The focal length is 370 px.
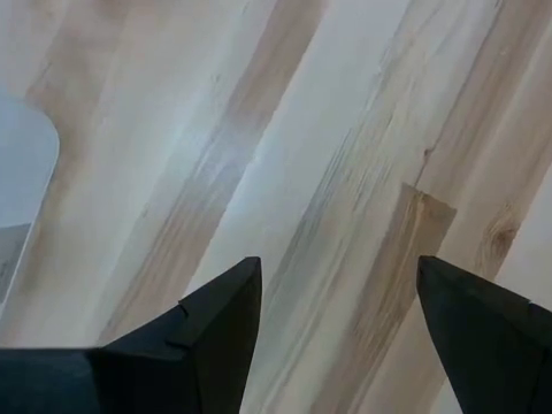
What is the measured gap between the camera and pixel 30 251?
0.744 feet

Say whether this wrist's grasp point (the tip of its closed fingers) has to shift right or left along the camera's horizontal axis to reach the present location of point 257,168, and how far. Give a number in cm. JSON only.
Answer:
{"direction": "left", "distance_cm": 3.0}

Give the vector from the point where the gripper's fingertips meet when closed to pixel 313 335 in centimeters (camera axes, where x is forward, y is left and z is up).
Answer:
(12.2, -0.5, -6.0)

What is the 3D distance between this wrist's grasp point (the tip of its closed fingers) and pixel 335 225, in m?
0.12

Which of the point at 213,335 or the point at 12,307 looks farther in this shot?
the point at 12,307

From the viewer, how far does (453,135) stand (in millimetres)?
227

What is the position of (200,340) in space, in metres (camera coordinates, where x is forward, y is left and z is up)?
(0.062, 0.012, -0.022)

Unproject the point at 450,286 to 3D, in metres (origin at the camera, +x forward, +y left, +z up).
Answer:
(0.083, -0.040, -0.018)

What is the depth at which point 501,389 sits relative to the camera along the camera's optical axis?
6.6 centimetres

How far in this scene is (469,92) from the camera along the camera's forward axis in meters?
0.23

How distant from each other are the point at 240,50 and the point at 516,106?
7.00 inches

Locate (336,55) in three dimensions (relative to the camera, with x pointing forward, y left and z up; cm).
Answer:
(22.6, -3.7, 9.2)

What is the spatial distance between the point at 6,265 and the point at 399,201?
22.7 centimetres

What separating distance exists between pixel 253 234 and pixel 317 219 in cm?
4.0

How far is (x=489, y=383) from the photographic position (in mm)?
70

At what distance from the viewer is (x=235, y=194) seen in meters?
0.23

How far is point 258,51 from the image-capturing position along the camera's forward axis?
8.86 inches

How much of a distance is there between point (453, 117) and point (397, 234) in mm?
82

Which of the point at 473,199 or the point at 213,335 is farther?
the point at 473,199

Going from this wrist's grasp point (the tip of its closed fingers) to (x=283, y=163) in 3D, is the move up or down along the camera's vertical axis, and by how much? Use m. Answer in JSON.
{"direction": "up", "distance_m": 0.046}

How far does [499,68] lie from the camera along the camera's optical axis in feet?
0.74

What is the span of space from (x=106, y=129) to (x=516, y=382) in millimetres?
229

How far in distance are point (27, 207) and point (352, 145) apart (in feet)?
0.64

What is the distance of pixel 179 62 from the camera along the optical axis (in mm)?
225
